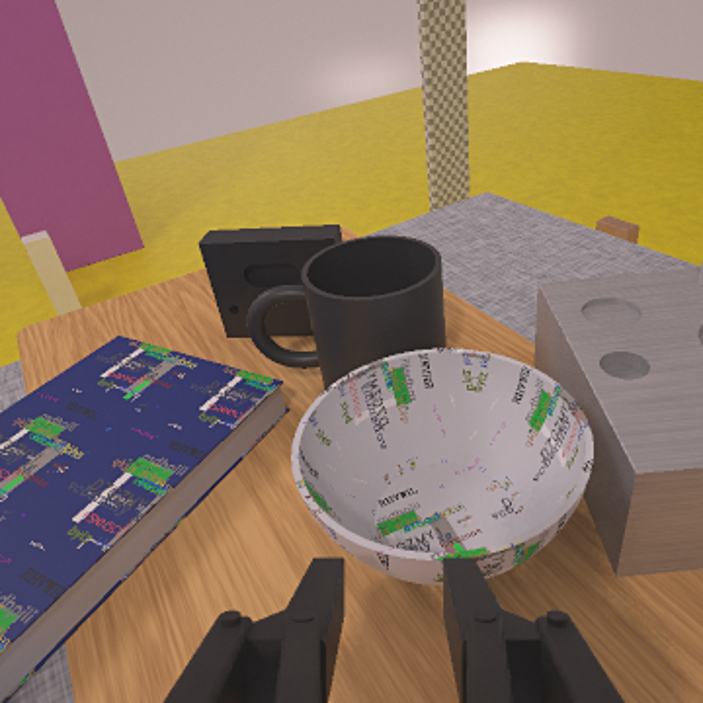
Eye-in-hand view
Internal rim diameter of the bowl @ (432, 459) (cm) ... 11 cm
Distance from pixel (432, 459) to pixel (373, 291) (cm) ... 12 cm
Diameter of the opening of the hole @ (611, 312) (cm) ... 3 cm
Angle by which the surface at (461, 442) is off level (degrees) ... 52 degrees
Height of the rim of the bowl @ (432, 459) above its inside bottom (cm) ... 5 cm
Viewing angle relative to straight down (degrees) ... 56 degrees
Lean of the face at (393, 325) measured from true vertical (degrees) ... 0 degrees
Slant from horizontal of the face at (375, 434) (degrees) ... 58 degrees
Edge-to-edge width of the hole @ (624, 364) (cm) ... 2 cm
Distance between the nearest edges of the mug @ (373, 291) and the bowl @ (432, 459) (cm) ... 2 cm
